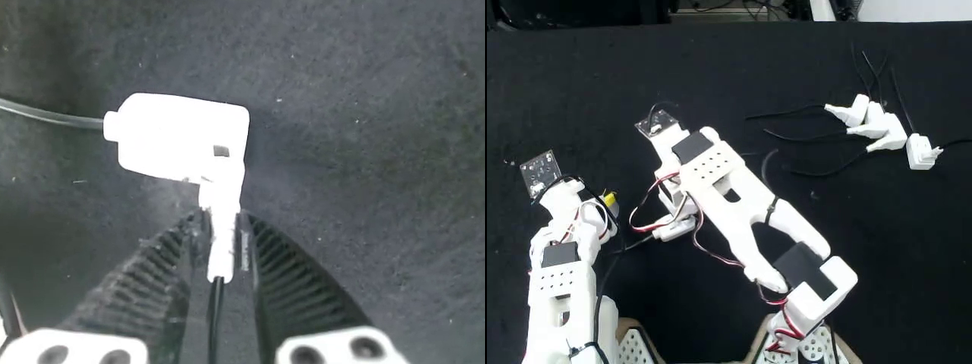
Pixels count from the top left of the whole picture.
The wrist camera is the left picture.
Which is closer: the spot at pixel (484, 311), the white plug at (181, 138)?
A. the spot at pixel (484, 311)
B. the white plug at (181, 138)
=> B
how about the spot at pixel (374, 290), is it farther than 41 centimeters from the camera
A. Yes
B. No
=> B
